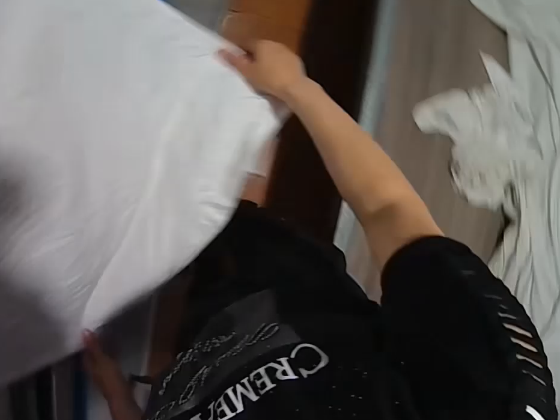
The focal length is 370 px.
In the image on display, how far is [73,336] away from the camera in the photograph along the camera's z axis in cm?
47.8

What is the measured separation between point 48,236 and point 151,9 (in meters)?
0.311

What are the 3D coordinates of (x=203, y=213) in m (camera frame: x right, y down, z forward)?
(-0.109, 0.005, 0.523)

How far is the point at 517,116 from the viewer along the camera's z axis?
89.2 cm

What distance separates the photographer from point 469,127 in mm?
869

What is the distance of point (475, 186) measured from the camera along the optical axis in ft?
2.912

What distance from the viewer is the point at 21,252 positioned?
1.092 ft

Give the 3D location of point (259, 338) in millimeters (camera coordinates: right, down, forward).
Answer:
(-16, 104, 286)

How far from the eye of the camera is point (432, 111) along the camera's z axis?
855mm

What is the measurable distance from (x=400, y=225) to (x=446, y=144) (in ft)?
2.057

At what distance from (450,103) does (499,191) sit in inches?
11.63

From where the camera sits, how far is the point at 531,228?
2.953 ft

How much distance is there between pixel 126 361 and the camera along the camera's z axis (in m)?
0.571

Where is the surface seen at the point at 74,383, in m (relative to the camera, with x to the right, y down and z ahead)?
(-0.379, 0.327, 0.560)

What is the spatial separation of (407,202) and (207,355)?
9.87 inches

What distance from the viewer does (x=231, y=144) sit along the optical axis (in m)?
0.506
